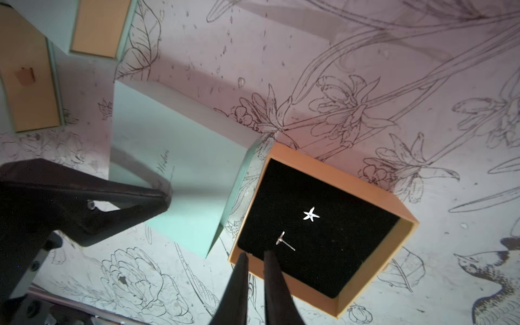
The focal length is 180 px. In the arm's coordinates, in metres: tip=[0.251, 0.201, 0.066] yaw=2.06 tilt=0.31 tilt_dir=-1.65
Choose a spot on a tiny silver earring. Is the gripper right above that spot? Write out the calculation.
Tiny silver earring: at (280, 240)
Spot straight below the gripper: (271, 216)
Offset right in the picture ~ 0.007 m
Offset up in the picture ~ -0.019 m
Picture right, in the arm's axes = (cos(yaw), sin(yaw)) = (cos(2.06), sin(2.06)) = (-0.470, 0.883)
Picture up, in the arm's axes = (-sin(yaw), cos(yaw)) = (-0.883, -0.470)
Move = offset right * picture right + offset up * picture up = 0.007 * (-0.470, 0.883) + (-0.019) * (-0.883, -0.470) = (0.013, 0.015) m
Target = tip + move = (0.251, 0.201) + (0.013, 0.015) = (0.264, 0.216) m
Length of the move = sqrt(0.013**2 + 0.015**2) = 0.01985 m
Lined up (within 0.02 m)? 0.01985 < 0.02, so yes
